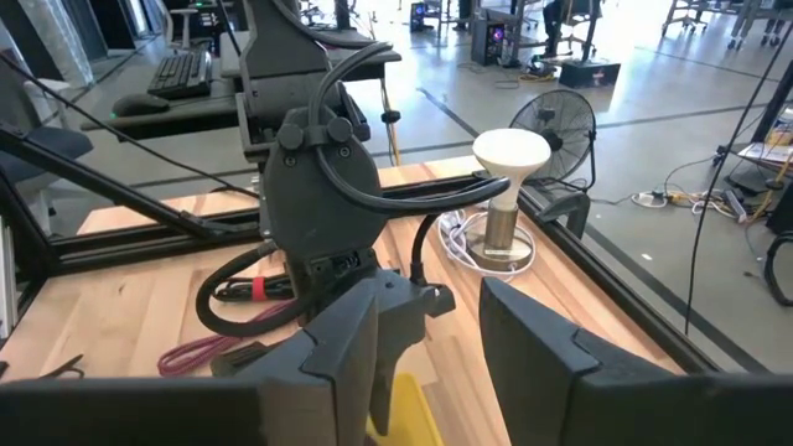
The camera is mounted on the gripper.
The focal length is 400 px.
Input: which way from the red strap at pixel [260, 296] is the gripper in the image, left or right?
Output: right
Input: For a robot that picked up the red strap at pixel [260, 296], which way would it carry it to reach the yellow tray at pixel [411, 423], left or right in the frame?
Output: right
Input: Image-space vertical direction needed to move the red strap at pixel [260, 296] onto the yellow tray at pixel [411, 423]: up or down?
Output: down
